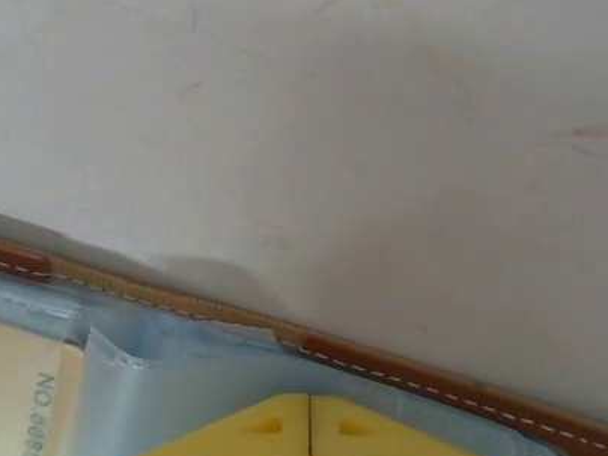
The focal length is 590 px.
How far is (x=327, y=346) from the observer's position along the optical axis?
9.5 cm

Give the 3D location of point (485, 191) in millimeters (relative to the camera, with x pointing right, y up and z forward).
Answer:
(27, 5, 89)

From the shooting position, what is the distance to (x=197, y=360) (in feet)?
0.299

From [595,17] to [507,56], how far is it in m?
0.013

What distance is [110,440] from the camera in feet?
0.300

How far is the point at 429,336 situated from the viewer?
94mm

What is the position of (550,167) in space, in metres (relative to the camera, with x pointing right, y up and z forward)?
(0.036, 0.009, 0.087)

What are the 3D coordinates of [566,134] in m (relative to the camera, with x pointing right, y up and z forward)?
(0.038, 0.014, 0.086)

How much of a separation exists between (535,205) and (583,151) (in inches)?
0.41

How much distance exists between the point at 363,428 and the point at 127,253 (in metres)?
0.047

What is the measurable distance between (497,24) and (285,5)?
0.031m

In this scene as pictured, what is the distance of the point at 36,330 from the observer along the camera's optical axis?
91mm

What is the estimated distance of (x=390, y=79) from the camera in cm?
8.7

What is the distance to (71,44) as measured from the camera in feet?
0.303

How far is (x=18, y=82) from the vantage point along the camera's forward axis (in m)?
0.095

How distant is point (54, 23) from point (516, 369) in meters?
0.091

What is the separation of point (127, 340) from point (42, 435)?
0.021 metres

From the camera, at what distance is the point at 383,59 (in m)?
0.087
